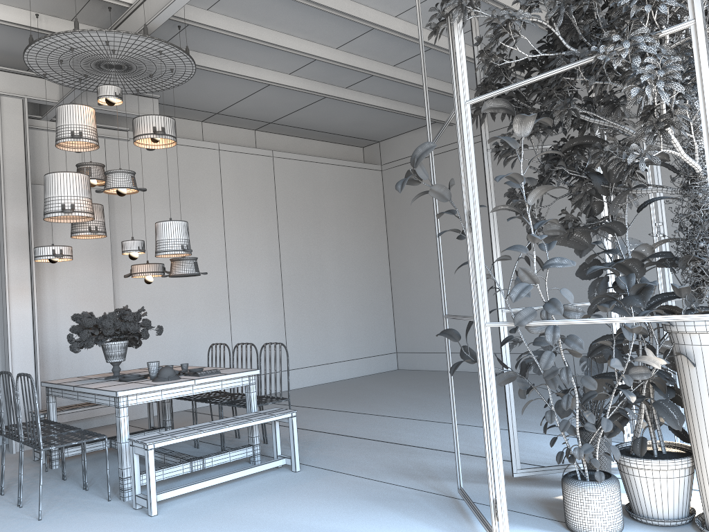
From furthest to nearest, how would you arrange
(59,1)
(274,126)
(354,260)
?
(354,260) → (274,126) → (59,1)

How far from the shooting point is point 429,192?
3.29m

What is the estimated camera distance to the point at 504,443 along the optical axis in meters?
5.24

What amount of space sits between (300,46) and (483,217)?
4440mm

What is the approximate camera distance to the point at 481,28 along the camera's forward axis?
706 cm

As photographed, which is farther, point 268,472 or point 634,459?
point 268,472

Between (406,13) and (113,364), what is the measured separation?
461 centimetres

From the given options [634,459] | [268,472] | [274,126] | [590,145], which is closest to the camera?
[634,459]

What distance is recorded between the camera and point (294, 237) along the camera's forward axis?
33.2 feet

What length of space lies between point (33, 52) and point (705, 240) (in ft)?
17.5

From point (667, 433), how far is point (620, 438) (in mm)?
431

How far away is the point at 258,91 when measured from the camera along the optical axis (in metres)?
8.52

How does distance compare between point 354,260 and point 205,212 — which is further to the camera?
point 354,260

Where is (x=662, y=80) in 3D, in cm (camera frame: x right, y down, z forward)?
(128, -77, 255)

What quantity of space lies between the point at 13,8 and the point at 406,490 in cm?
556

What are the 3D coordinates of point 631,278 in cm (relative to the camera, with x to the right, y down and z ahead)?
(138, 6, 307)

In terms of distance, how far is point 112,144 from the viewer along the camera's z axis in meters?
8.18

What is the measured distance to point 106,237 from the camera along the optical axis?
7840 mm

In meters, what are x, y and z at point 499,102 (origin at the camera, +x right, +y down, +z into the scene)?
(0.66, -0.75, 2.80)

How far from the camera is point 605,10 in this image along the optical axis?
685cm

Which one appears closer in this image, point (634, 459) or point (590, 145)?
point (634, 459)

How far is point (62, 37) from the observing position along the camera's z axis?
5081 millimetres

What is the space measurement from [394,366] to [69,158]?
6.51 metres
